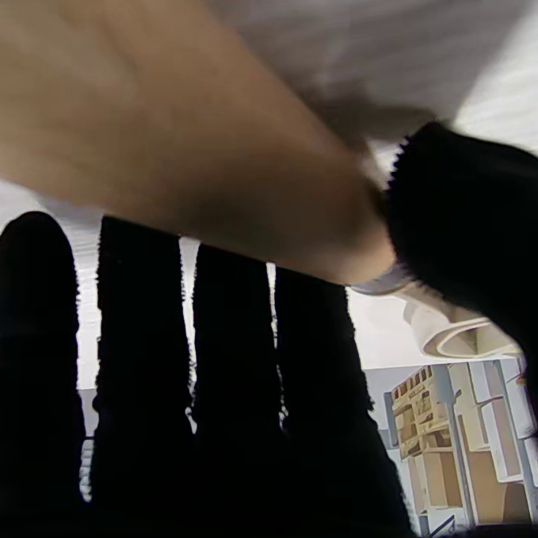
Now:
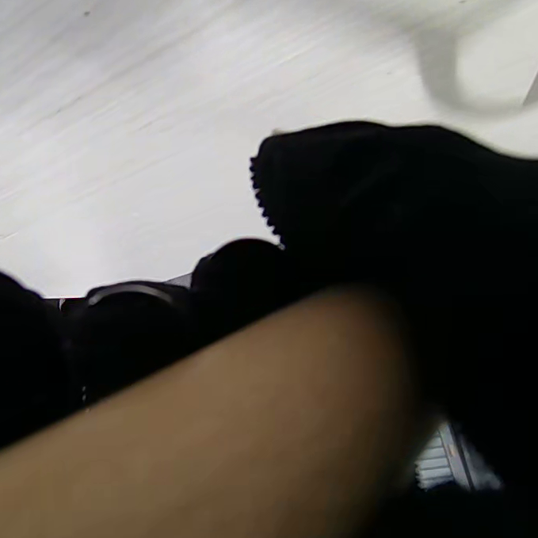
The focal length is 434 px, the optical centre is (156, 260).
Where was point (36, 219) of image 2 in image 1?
out of view
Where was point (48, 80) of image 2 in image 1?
out of view
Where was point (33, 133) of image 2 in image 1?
out of view
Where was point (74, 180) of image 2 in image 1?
out of view
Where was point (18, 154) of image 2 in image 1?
out of view
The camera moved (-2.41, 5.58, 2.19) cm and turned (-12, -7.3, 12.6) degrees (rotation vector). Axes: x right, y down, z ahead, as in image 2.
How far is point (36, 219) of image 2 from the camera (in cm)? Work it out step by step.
In image 1: out of view, so can't triangulate
Depth ~ 29.4 cm
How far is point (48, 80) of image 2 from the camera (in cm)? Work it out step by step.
In image 1: out of view, so can't triangulate
Depth ~ 15.4 cm
